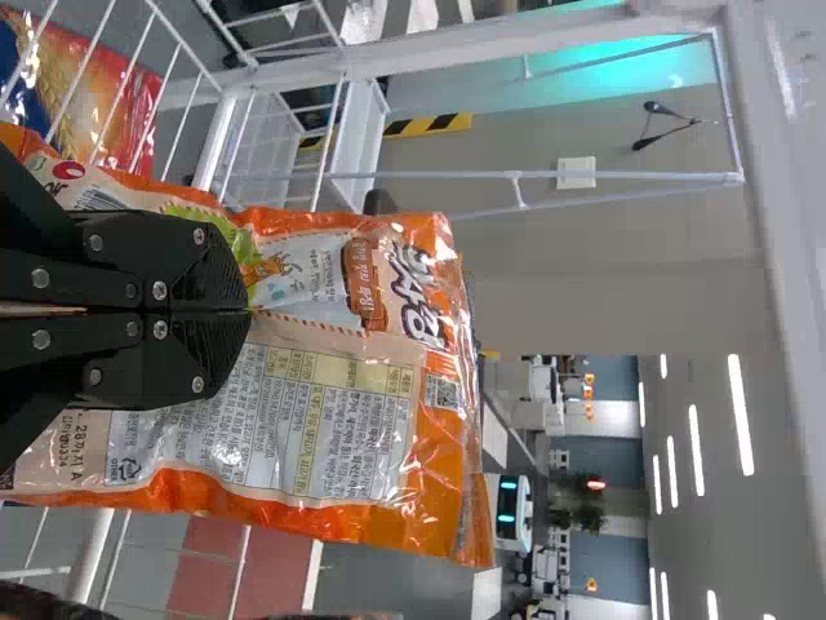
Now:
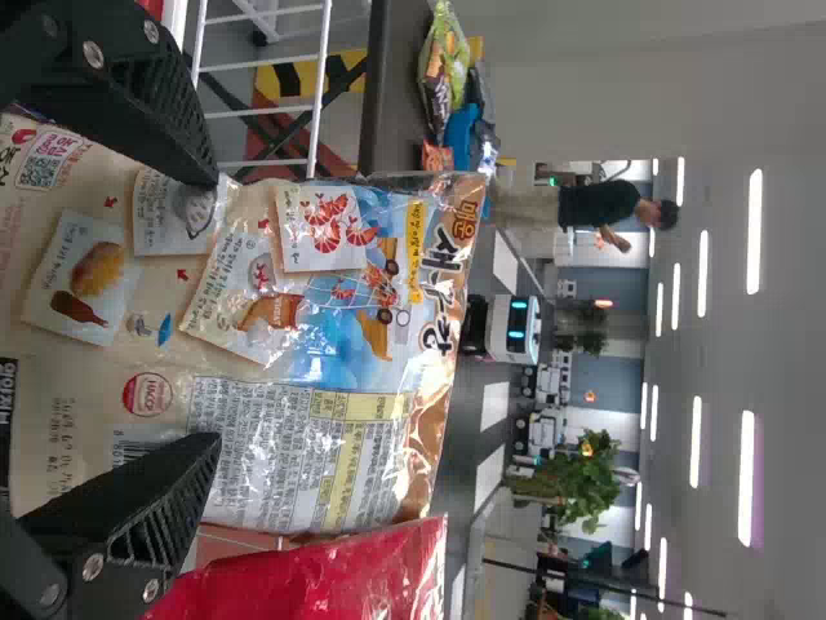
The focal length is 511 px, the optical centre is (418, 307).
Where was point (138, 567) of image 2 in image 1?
on the gripper
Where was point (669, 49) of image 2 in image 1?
[629, 269]
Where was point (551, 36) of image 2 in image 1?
[523, 254]
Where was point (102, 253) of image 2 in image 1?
out of view
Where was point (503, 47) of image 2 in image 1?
[481, 261]
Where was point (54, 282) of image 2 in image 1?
out of view
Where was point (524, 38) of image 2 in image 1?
[499, 254]
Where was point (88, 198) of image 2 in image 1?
out of view
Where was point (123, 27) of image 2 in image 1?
on the gripper
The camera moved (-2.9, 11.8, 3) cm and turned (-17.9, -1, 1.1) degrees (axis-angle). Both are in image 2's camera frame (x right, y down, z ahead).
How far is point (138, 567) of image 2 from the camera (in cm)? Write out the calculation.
In image 1: it moves with the camera, so can't triangulate
Depth by eye ~ 10.9 cm
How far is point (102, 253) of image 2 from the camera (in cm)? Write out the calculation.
In image 1: out of view, so can't triangulate
Depth by eye ~ 17.1 cm
